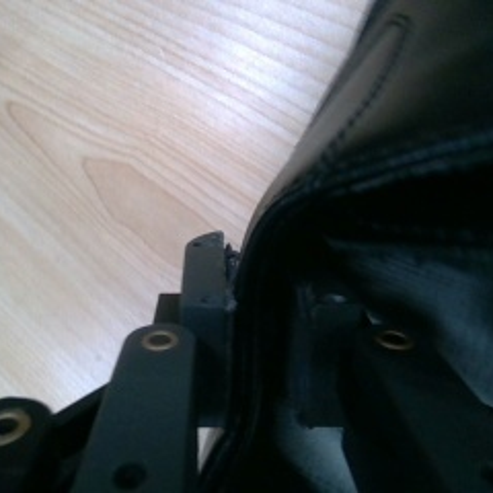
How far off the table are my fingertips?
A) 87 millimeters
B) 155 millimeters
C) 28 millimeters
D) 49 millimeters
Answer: D)
